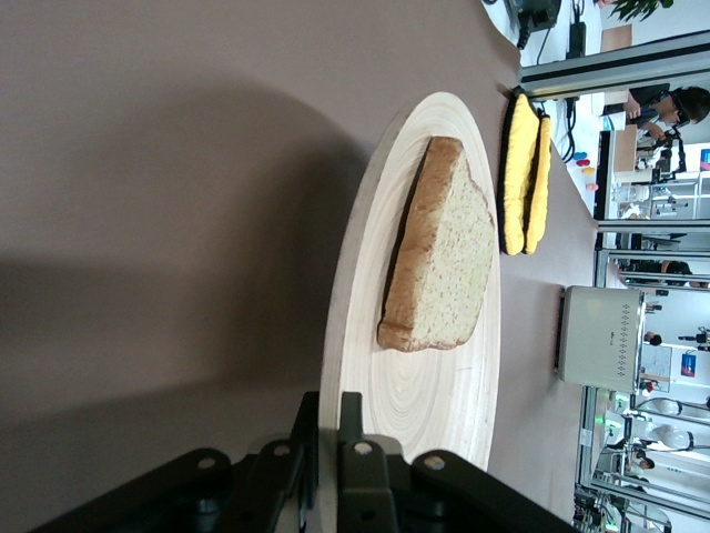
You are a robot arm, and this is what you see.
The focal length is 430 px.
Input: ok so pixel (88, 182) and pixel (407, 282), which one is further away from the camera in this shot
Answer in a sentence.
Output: Pixel (407, 282) is more distant.
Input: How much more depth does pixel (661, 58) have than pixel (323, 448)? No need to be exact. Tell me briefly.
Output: Close to 404 mm.
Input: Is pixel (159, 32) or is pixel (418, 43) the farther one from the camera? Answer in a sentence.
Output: My answer is pixel (418, 43).
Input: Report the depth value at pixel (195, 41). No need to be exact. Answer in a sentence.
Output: Its depth is about 202 mm.
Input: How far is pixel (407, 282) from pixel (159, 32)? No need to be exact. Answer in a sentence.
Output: It comes to 161 mm.
